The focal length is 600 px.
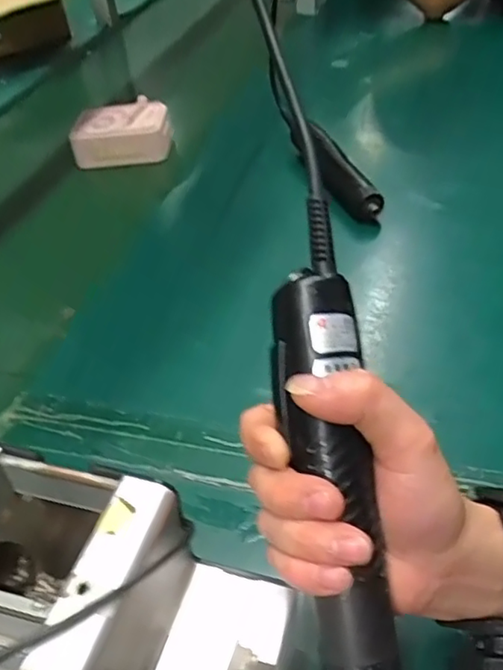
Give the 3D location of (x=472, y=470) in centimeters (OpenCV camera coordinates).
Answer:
(15.9, 9.8, 41.6)

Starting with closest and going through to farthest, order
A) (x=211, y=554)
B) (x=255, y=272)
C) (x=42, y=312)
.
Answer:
(x=211, y=554) < (x=255, y=272) < (x=42, y=312)

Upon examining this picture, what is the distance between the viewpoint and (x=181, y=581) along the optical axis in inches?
11.10

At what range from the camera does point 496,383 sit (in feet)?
1.61

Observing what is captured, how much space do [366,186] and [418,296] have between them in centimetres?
15.9

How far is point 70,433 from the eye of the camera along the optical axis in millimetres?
467

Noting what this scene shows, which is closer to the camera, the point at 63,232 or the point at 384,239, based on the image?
the point at 384,239

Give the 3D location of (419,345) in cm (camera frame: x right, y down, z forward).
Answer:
(14.8, 1.0, 52.3)

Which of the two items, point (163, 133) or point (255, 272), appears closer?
point (163, 133)

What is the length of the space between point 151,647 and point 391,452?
141 mm

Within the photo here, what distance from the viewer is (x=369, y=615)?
234 mm

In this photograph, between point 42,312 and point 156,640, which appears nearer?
point 156,640

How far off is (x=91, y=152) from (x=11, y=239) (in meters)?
0.36

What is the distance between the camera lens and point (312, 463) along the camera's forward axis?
249 mm

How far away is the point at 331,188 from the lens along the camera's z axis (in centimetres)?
70.3

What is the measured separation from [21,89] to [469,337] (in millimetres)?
894

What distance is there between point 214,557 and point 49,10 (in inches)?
48.11

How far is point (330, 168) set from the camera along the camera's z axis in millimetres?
707

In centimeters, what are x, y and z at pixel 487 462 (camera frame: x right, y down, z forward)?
(17.3, 9.4, 42.2)

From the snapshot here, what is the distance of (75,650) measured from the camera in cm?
19.9

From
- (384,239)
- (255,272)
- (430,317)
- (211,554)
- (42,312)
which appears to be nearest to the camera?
(211,554)

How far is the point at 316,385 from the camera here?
0.23m

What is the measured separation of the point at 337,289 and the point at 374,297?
0.32 m
